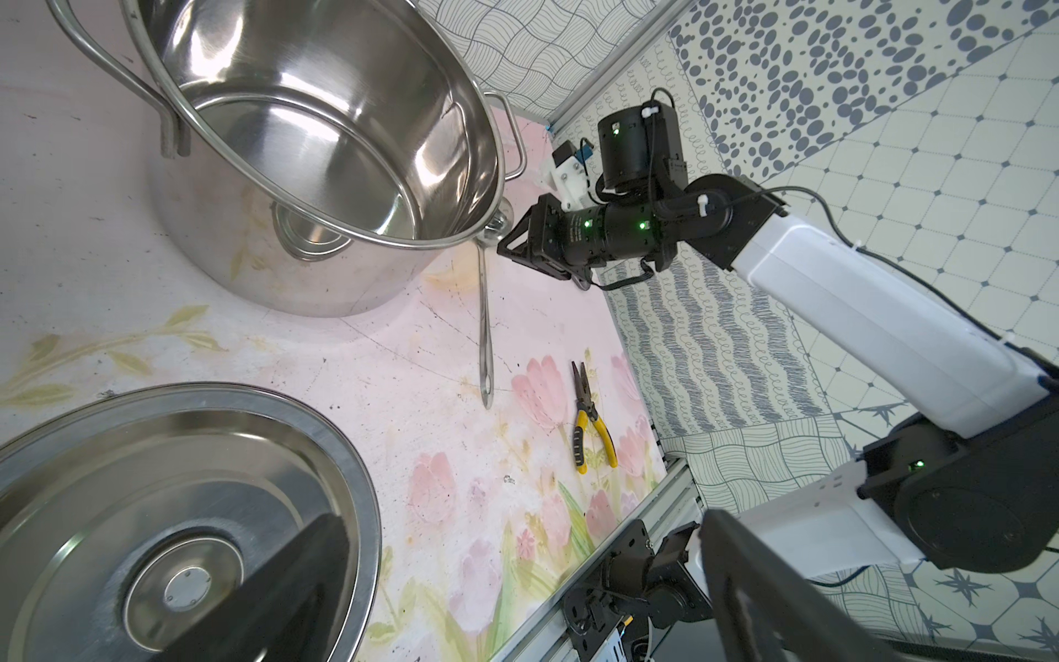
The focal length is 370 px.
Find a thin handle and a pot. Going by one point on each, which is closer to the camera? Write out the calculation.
Thin handle: at (483, 286), depth ≈ 52.7 cm
Pot: at (325, 169), depth ≈ 42.2 cm
Comparison: 42.2 < 52.7
Closer to the camera: pot
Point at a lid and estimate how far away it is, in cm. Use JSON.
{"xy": [156, 492], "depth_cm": 25.0}
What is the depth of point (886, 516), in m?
0.273
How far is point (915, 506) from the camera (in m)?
0.255
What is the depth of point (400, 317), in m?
0.430
